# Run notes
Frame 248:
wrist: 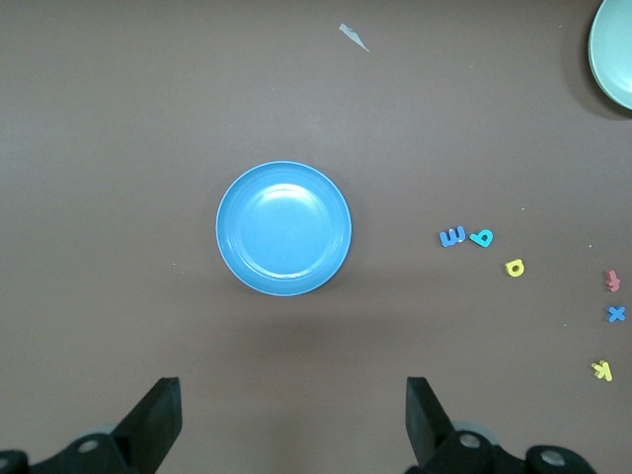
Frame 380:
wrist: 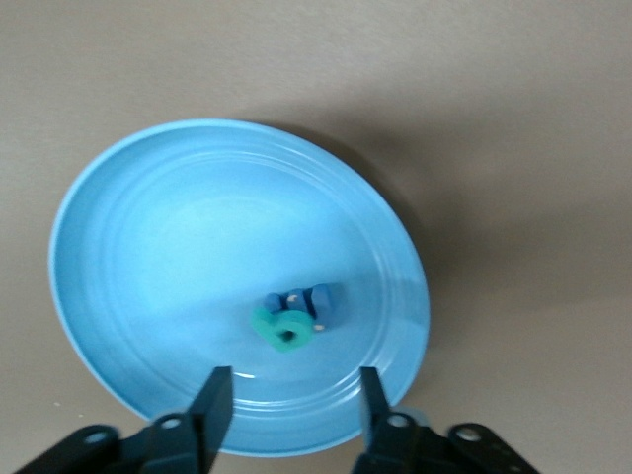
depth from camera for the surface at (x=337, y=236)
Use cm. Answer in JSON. {"answer_cm": 18.7}
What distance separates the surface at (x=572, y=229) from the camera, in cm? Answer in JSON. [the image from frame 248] {"answer_cm": 57.8}
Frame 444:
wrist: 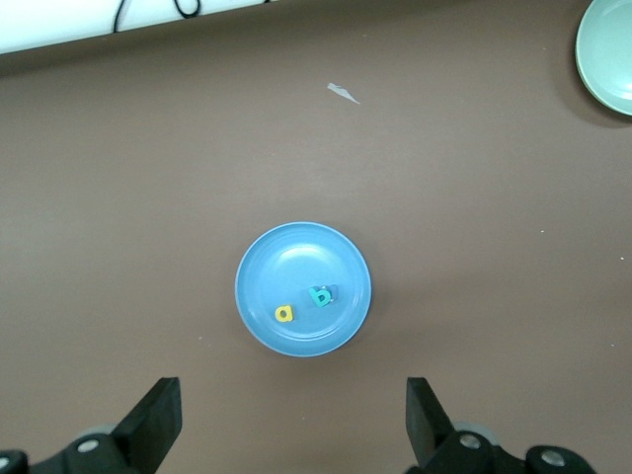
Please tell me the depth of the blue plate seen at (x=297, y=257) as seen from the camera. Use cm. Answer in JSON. {"answer_cm": 56.9}
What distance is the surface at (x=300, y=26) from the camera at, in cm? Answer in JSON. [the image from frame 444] {"answer_cm": 56.4}
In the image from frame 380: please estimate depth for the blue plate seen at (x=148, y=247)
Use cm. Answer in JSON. {"answer_cm": 20.3}
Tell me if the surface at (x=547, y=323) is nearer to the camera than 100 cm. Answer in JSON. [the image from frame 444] {"answer": true}
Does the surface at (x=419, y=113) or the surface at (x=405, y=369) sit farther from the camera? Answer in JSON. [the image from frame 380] {"answer": "surface at (x=405, y=369)"}
